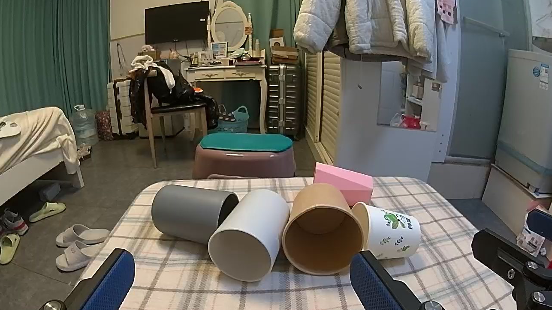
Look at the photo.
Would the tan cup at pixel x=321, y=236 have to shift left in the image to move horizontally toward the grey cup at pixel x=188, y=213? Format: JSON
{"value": "yes"}
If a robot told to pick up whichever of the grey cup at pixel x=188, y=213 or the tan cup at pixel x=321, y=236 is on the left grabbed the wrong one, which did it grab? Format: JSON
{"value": "the tan cup"}
